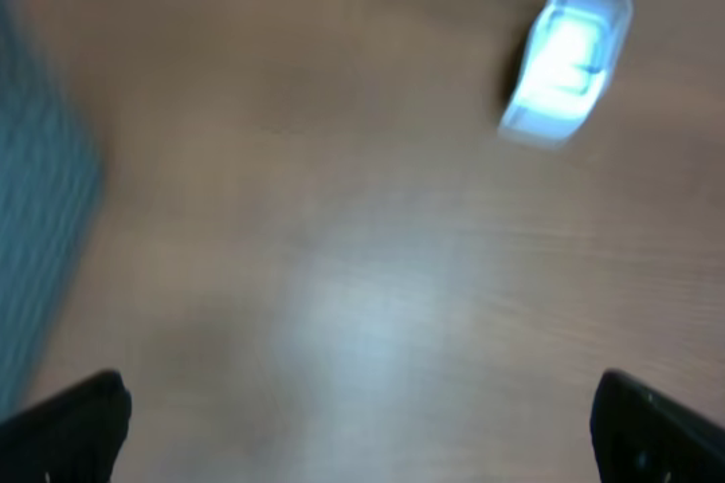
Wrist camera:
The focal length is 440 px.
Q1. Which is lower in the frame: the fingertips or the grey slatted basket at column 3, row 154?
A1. the fingertips

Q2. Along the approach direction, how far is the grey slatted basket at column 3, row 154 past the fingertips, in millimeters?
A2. around 195 millimetres

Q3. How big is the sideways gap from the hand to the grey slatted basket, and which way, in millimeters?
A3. left: 210 millimetres

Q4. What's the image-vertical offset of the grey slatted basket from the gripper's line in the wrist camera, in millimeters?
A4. up: 3 millimetres

